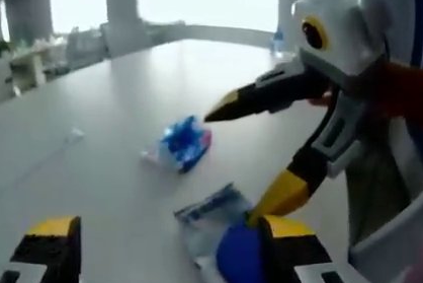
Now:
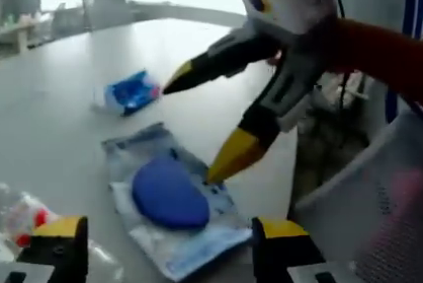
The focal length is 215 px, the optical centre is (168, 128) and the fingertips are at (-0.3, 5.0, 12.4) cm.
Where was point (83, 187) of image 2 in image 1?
[160, 264]
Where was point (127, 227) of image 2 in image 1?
out of view
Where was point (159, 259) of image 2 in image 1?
out of view
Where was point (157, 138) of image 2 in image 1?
[230, 202]
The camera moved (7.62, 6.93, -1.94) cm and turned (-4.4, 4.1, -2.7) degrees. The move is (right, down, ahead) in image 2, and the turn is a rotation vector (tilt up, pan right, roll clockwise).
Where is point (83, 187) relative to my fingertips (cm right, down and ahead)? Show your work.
In image 1: (160, 264)
Lens distortion: too large to triangulate
Estimated depth ≈ 25.2 cm
Right of the camera ≈ -10.9 cm
Down from the camera ≈ 7.4 cm
Offset = (right, down, depth) − fingertips = (-10.9, 7.4, 25.2) − (-0.3, 5.0, 12.4) = (-10.6, 2.4, 12.8) cm
If I closed now, would that point be between the fingertips? no
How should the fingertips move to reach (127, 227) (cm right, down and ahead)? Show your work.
In image 1: out of view, so can't triangulate
Estimated depth ≈ 19.5 cm
Right of the camera ≈ -4.2 cm
Down from the camera ≈ 9.8 cm
Offset = (right, down, depth) − fingertips = (-4.2, 9.8, 19.5) − (-0.3, 5.0, 12.4) = (-3.9, 4.8, 7.1) cm
If I closed now, would that point be between the fingertips? no
